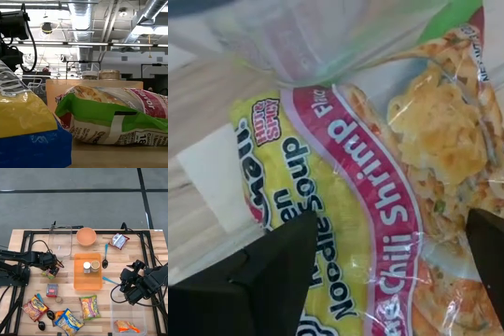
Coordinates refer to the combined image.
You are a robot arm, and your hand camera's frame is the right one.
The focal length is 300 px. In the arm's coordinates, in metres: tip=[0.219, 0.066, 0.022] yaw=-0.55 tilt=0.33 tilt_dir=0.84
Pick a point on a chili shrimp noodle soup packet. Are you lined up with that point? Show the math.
Chili shrimp noodle soup packet: pixel (386, 205)
Where the gripper would land: (397, 223)
Gap right in the image ≈ -0.004 m
Gap up in the image ≈ 0.007 m
Image right, in the arm's axes = (cos(yaw), sin(yaw)) = (cos(-0.55), sin(-0.55)) = (0.853, -0.523)
Image up, in the arm's axes = (-sin(yaw), cos(yaw)) = (0.523, 0.853)
Move = gap right × image right + gap up × image up = -0.004 × (0.853, -0.523) + 0.007 × (0.523, 0.853) = (0.000, 0.008) m
New position = tip + move = (0.219, 0.066) + (0.000, 0.008) = (0.219, 0.074) m
Distance to move = √(0.000² + 0.008²) = 0.008 m
Lined up (within 0.02 m)? 0.008 < 0.02, so yes
